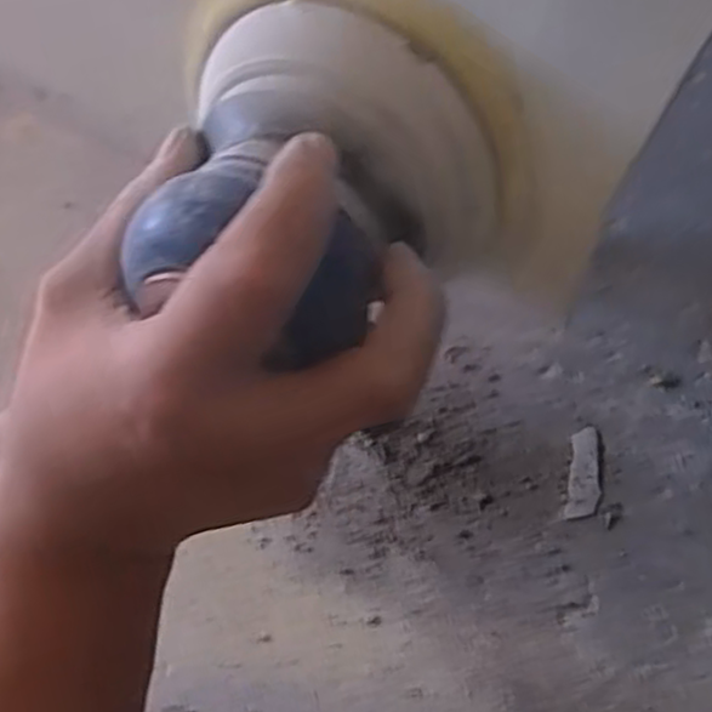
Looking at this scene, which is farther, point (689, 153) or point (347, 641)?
point (689, 153)

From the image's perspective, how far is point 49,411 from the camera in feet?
0.808

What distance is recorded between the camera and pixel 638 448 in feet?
2.253

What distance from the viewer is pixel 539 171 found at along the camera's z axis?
268mm

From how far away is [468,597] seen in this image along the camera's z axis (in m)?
0.627

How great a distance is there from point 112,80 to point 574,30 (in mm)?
195

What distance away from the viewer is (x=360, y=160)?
0.795ft

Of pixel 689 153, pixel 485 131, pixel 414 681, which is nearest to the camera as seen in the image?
pixel 485 131

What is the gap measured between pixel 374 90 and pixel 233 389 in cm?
8.9

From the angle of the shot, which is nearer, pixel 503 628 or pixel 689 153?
pixel 503 628

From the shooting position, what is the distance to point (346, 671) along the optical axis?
60.3cm

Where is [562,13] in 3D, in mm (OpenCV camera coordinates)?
(53, -86, 230)

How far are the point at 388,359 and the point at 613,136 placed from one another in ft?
0.301

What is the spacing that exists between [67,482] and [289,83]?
4.96 inches

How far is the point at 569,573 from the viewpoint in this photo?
630 millimetres

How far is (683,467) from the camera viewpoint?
67.2 centimetres

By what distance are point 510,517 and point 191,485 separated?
1.481 ft

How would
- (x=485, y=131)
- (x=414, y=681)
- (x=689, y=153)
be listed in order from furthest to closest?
1. (x=689, y=153)
2. (x=414, y=681)
3. (x=485, y=131)

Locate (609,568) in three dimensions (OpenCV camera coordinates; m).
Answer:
(0.188, 0.158, 0.629)

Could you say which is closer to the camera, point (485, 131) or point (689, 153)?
point (485, 131)

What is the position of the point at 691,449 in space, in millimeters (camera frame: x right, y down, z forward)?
(268, 75, 680)

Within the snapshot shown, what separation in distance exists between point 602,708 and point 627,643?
51 mm

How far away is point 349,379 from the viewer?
22.9cm
